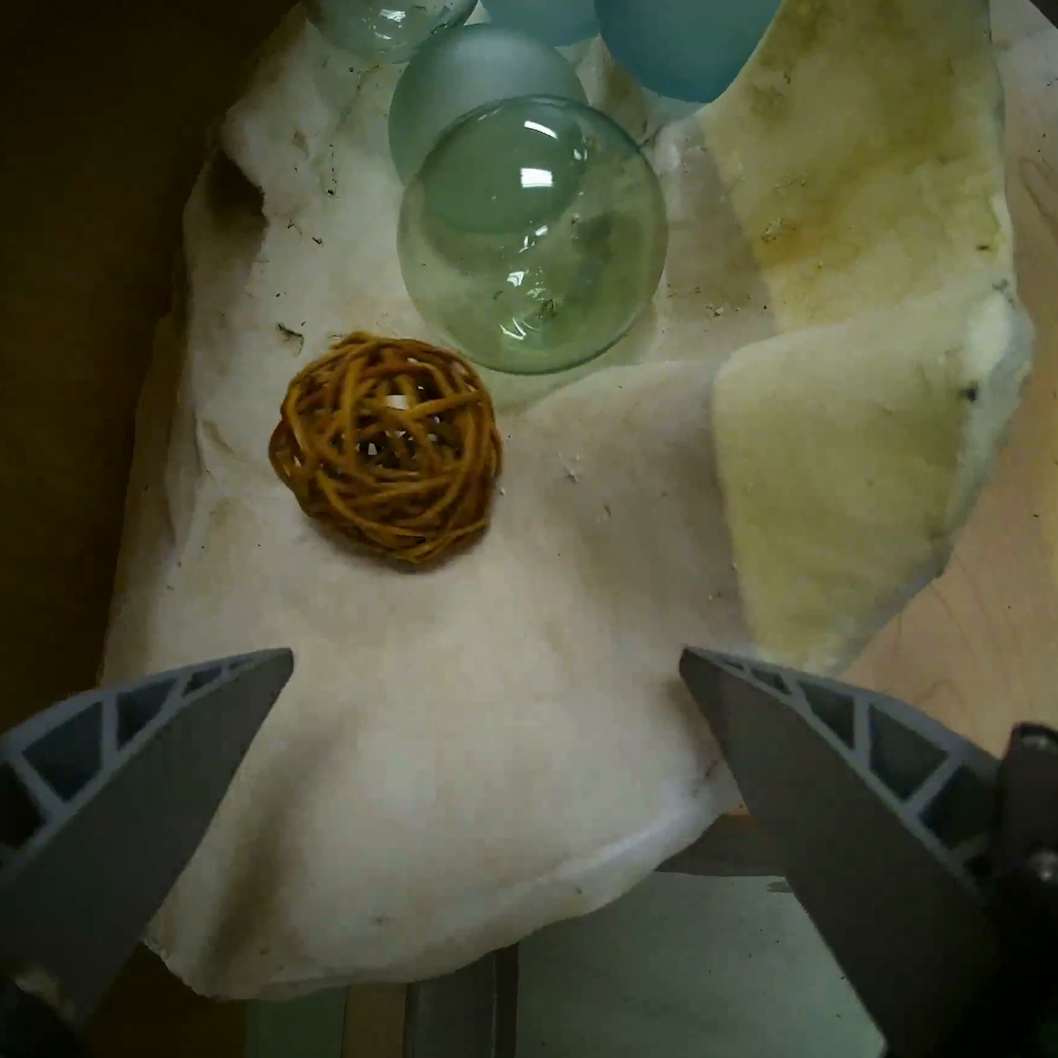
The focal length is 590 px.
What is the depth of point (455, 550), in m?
0.225
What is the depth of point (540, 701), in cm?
15.9
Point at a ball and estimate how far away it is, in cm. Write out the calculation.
Pixel: (530, 221)
Edge pixels: (427, 156), (639, 312)
Span in pixels = √((639 - 427)² + (312 - 156)²) = 263 px
True span ≈ 9.8 cm
Depth = focal length × true span / span in pixels = 590 × 9.8 / 263 = 22.0 cm
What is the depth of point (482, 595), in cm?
20.4
